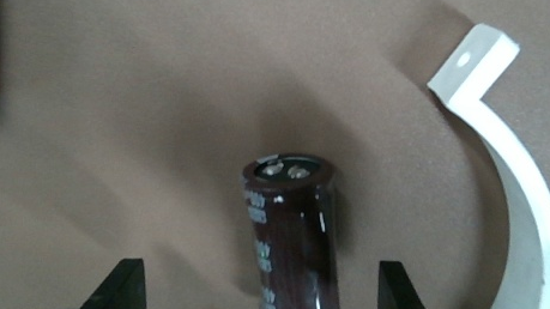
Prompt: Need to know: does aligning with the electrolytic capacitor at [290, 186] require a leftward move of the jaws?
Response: No.

